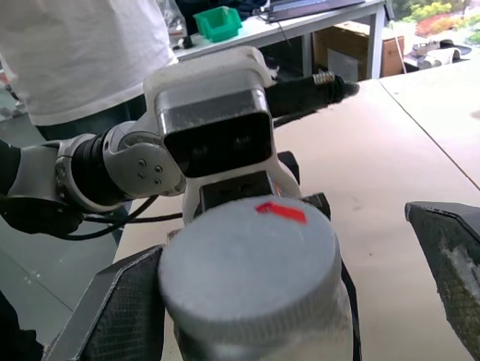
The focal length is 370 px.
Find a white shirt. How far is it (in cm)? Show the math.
Location: (78, 57)
Edges: (3, 62), (169, 62)
Size in pixels = 169 - 3 = 166 px
True size ≈ 37.6 cm
Distance from the camera = focal length · true size / size in pixels = 370 · 37.6 / 166 = 83.8 cm
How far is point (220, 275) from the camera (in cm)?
8.9
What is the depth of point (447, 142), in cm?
45.4
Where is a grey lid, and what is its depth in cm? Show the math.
Location: (246, 274)
Edges: (160, 283), (340, 257)
Size in pixels = √((340 - 160)² + (283 - 257)²) = 182 px
True size ≈ 4.4 cm
Distance from the camera = focal length · true size / size in pixels = 370 · 4.4 / 182 = 8.9 cm
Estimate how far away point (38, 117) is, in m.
0.87
